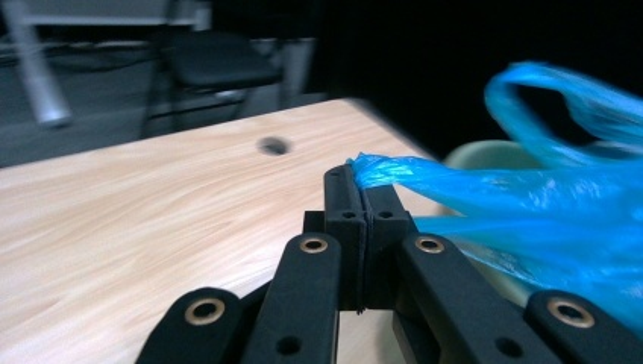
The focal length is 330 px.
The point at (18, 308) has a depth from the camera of 0.28 meters.
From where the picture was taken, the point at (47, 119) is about 1.29 meters away.
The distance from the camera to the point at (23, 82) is 1.46 meters.
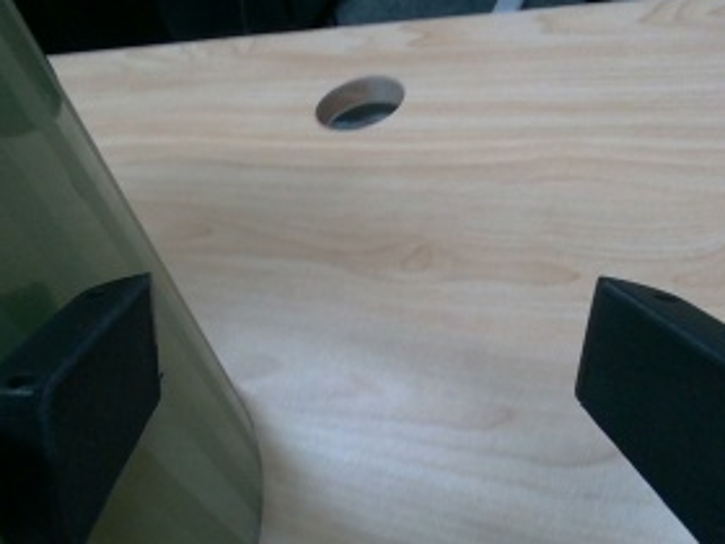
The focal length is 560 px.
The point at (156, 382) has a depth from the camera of 0.10 meters.
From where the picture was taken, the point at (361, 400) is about 0.19 meters away.
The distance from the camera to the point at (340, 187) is 0.27 meters.
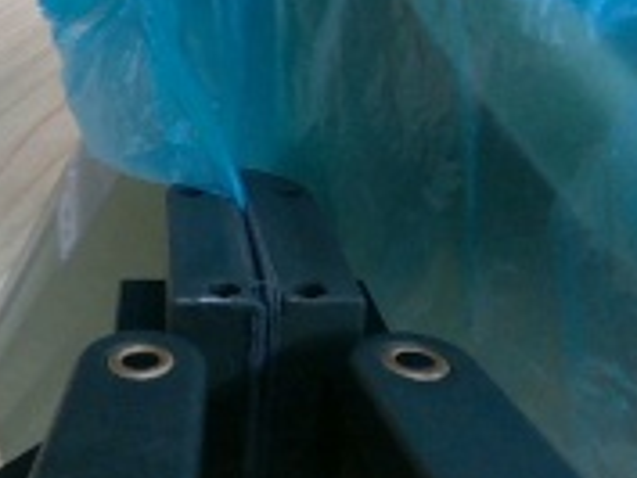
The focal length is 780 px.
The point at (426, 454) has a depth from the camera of 0.06 meters.
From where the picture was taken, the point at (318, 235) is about 0.10 meters away.
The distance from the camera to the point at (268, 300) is 0.08 meters.
